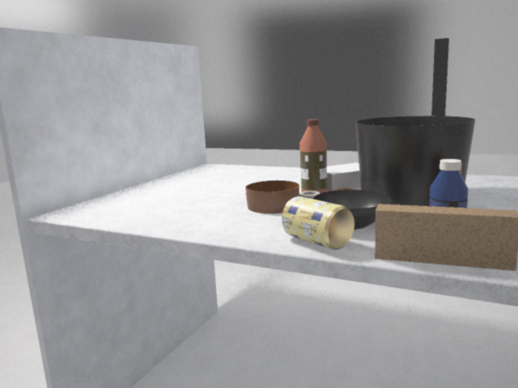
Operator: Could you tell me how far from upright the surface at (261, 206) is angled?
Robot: about 5 deg
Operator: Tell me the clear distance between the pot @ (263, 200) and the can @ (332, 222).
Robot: about 5.3 inches
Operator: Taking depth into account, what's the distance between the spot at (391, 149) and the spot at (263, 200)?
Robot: about 11.3 inches
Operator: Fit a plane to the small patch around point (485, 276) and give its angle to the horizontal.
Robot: about 1 deg
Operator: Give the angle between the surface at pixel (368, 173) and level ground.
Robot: about 85 deg
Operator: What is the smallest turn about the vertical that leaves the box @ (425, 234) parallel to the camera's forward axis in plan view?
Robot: about 69 deg
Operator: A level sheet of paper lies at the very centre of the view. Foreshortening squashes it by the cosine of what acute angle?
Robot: about 76 deg
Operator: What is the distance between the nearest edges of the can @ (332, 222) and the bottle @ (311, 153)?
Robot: about 10.7 inches
